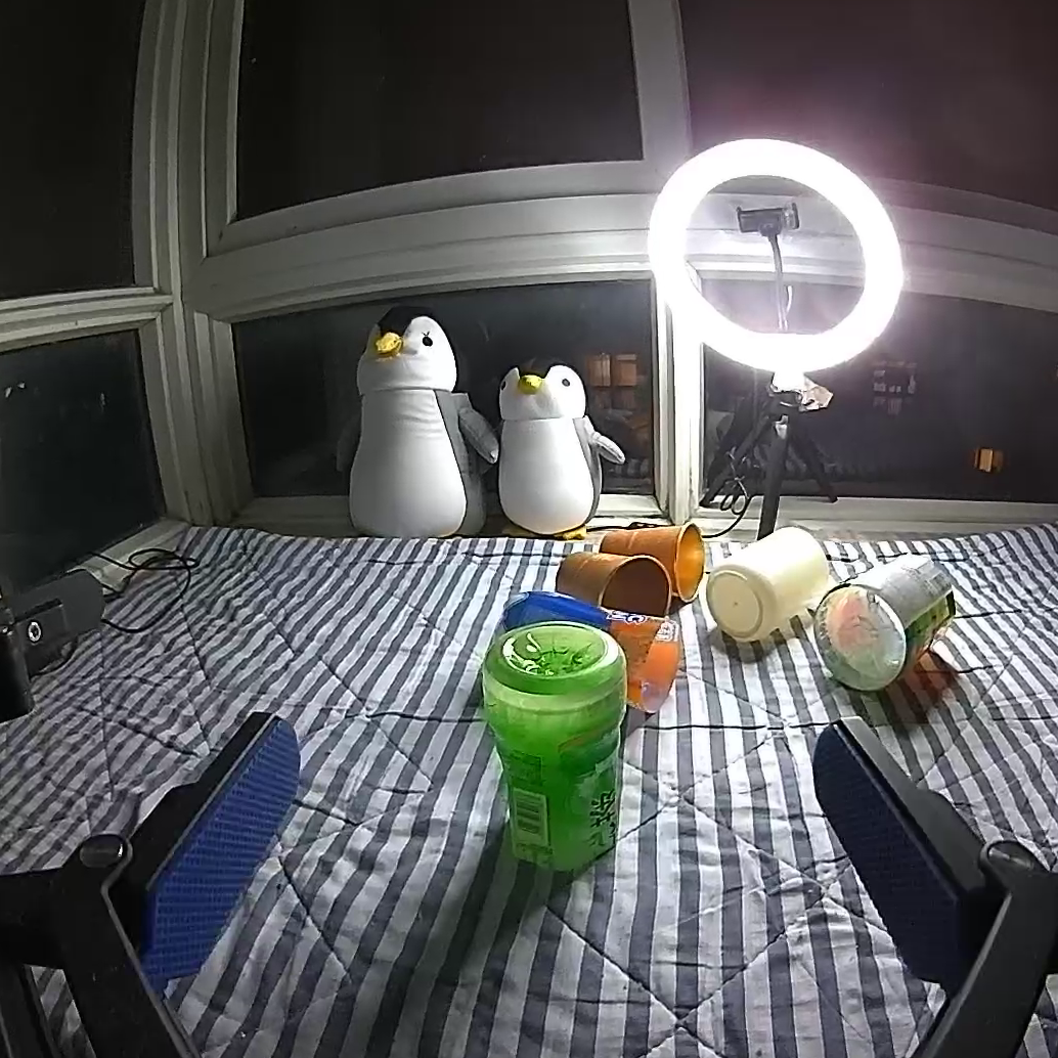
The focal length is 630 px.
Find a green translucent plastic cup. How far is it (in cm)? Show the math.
Location: (553, 680)
Endpoints: (496, 746), (618, 746)
Size in pixels = 618 - 496 = 122 px
True size ≈ 5.8 cm
Distance from the camera = focal length · true size / size in pixels = 630 · 5.8 / 122 = 30.0 cm
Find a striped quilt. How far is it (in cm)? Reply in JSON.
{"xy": [399, 990], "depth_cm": 23.0}
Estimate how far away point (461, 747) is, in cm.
40.8
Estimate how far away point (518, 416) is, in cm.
75.7
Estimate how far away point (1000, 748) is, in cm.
34.2
